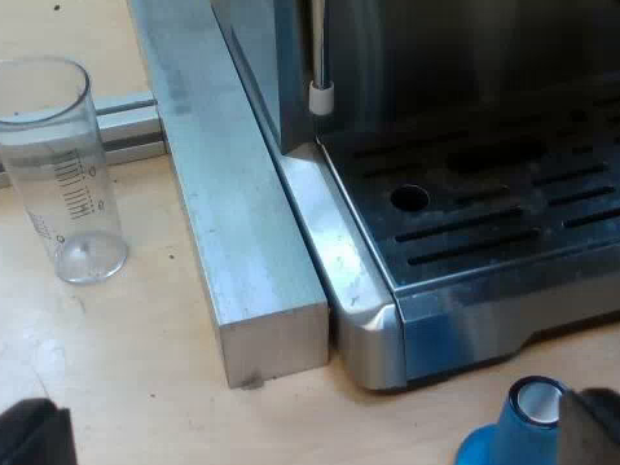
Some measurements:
Guess how far the surface at (276, 4) is from the lens. Tell me briefly.
The depth of the surface at (276, 4) is 36.2 cm.
Camera distance of the surface at (304, 174)? Tell me briefly.
The surface at (304, 174) is at a depth of 40.6 cm.
How far are the surface at (413, 56) and the surface at (276, 4) from each other? Use a full sentence.
The direct distance between the surface at (413, 56) and the surface at (276, 4) works out to 7.7 cm.
Work out how far the surface at (141, 456) is from the surface at (304, 174). Use a full sentence.
The straight-line distance between the surface at (141, 456) and the surface at (304, 174) is 16.0 cm.
